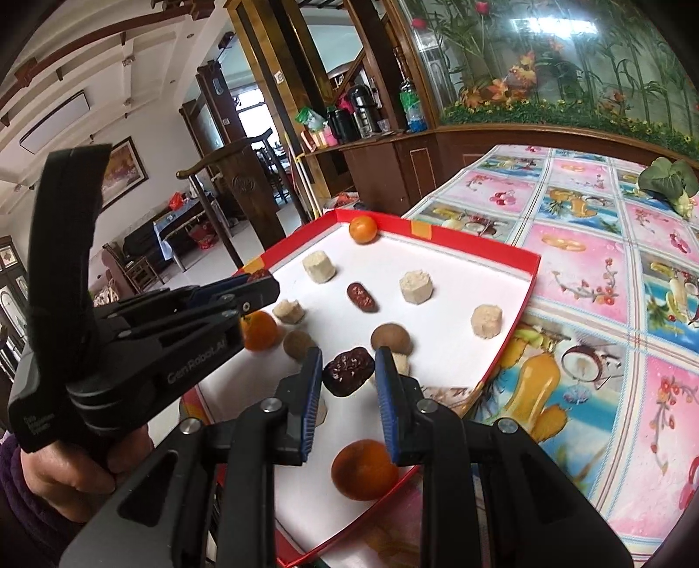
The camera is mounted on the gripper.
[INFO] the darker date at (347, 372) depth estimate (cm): 12
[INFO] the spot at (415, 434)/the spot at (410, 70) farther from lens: spot at (410, 70)
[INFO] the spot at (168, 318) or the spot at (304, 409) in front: spot at (304, 409)
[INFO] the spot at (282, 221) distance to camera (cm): 305
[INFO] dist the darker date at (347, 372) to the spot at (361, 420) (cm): 5
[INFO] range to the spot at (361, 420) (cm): 15
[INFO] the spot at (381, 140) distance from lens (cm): 132
